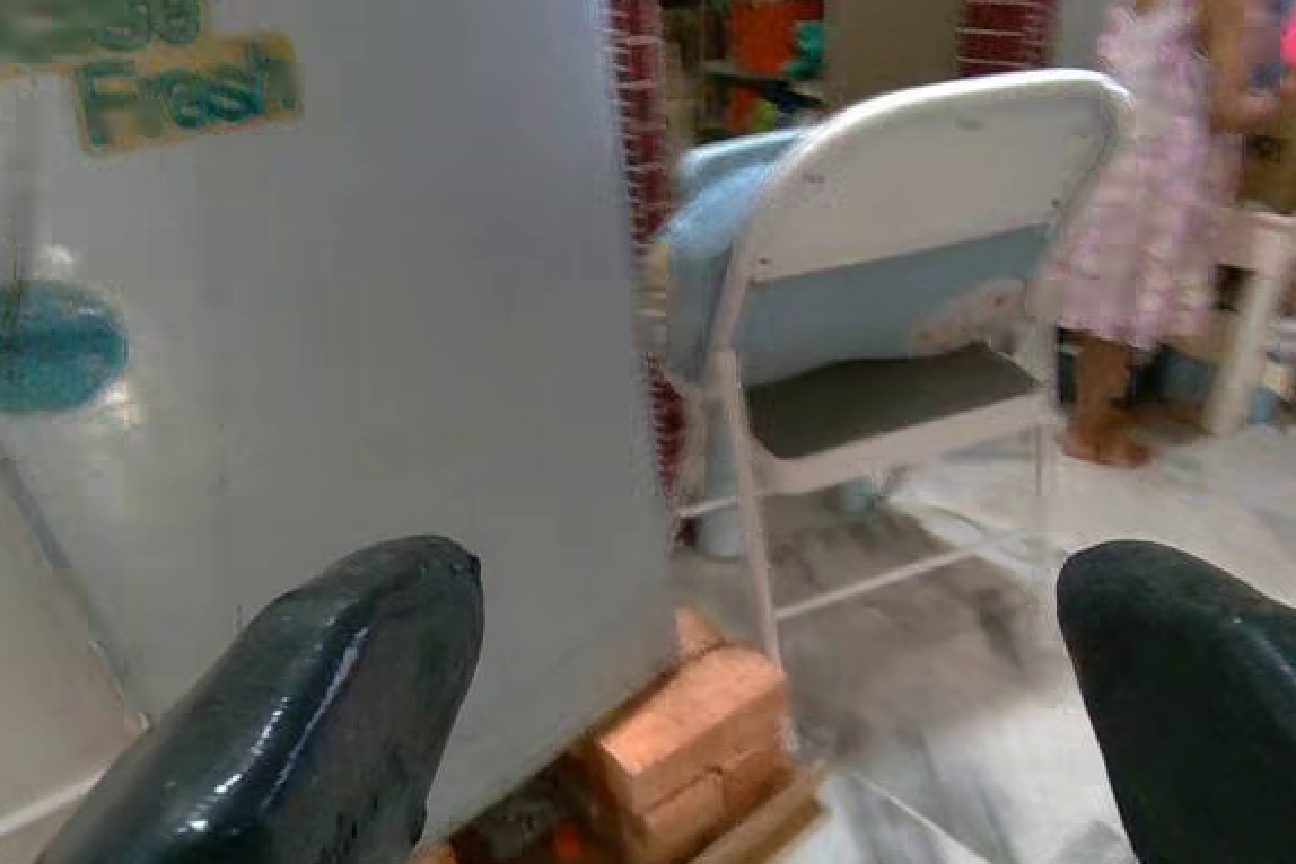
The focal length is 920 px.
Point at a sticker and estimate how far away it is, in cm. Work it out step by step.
Pixel: (222, 82)
Opposite edges: (78, 111), (296, 70)
Apparent size = √((296 − 78)² + (111 − 70)²) = 222 px
Real size ≈ 11.4 cm
Distance = focal length × real size / apparent size = 920 × 11.4 / 222 = 47.2 cm
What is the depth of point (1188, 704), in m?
0.077
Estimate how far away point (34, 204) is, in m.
0.460
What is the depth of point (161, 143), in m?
0.488
